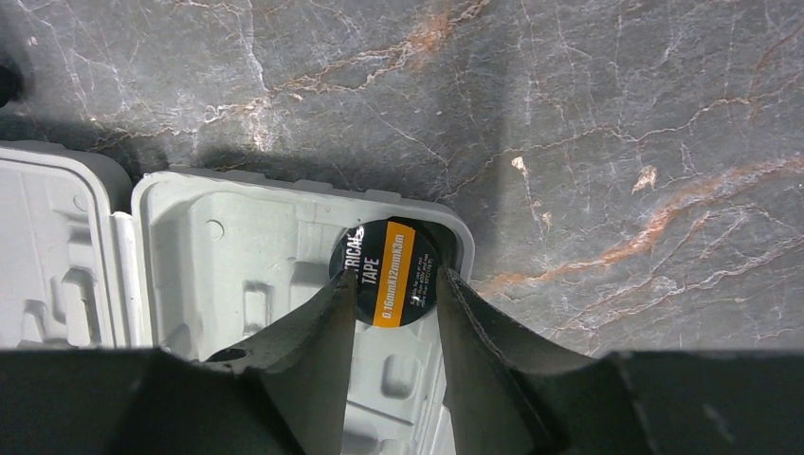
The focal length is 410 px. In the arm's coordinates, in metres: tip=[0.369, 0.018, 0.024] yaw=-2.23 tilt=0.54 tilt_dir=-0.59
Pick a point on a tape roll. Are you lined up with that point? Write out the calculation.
Tape roll: at (383, 248)
Going straight down, the gripper lands at: (396, 276)
Error right in the image ~ -0.004 m
Error up in the image ~ 0.011 m
Image right, in the arm's axes = (cos(yaw), sin(yaw)) = (cos(-2.23), sin(-2.23)) = (-0.612, -0.790)
Image up, in the arm's axes = (-sin(yaw), cos(yaw)) = (0.790, -0.612)
Move = error right * image right + error up * image up = -0.004 * (-0.612, -0.790) + 0.011 * (0.790, -0.612) = (0.011, -0.004) m
Goal = tip + move = (0.369, 0.018) + (0.011, -0.004) = (0.380, 0.014) m
Distance to move = sqrt(0.011**2 + (-0.004)**2) = 0.012 m
Lined up (within 0.02 m)? 0.012 < 0.02, so yes
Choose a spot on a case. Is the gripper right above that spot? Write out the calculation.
Case: at (169, 263)
Going straight down, the gripper lands at: (396, 276)
Error right in the image ~ -0.091 m
Error up in the image ~ -0.001 m
Image right, in the arm's axes = (cos(yaw), sin(yaw)) = (cos(-2.23), sin(-2.23)) = (-0.612, -0.790)
Image up, in the arm's axes = (-sin(yaw), cos(yaw)) = (0.790, -0.612)
Move = error right * image right + error up * image up = -0.091 * (-0.612, -0.790) + (-0.001) * (0.790, -0.612) = (0.055, 0.073) m
Goal = tip + move = (0.369, 0.018) + (0.055, 0.073) = (0.424, 0.091) m
Distance to move = sqrt(0.055**2 + 0.073**2) = 0.091 m
Lined up (within 0.02 m)? 0.091 >= 0.02, so no
